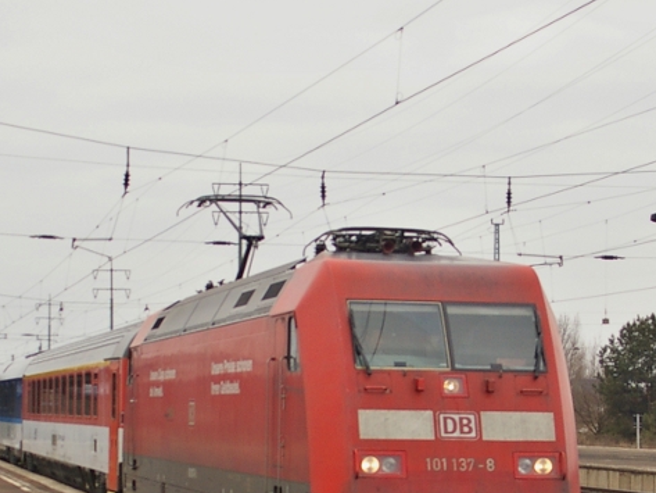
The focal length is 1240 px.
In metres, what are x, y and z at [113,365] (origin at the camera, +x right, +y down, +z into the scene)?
(-3.88, 2.15, 22.09)

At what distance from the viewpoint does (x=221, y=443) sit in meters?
14.2

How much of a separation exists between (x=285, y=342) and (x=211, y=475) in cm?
349

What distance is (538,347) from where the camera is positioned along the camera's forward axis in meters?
11.8

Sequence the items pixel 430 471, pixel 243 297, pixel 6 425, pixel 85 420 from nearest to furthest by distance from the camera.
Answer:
1. pixel 430 471
2. pixel 243 297
3. pixel 85 420
4. pixel 6 425

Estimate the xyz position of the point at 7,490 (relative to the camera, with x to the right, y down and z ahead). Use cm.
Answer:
(-591, 450, 2233)

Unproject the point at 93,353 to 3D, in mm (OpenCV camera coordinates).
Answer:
(-4742, 2158, 24758)

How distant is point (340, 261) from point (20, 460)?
26.6 metres

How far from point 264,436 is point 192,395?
3.27 m

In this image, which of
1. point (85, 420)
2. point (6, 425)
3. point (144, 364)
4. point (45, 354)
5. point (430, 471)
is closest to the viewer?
point (430, 471)

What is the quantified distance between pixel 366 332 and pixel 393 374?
1.50 feet

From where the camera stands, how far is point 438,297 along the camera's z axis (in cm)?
1173

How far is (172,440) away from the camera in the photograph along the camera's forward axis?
1669 centimetres

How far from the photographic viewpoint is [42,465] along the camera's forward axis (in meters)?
31.9

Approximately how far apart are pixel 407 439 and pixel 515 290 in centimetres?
194

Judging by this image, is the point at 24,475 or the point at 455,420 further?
the point at 24,475

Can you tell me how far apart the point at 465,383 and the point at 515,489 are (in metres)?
1.04

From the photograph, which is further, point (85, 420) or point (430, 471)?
point (85, 420)

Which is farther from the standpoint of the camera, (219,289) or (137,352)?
(137,352)

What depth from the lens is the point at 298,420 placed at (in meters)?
11.3

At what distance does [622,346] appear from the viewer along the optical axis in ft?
193

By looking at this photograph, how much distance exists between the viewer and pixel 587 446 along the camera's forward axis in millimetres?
56164

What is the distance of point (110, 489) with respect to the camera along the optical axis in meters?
21.7
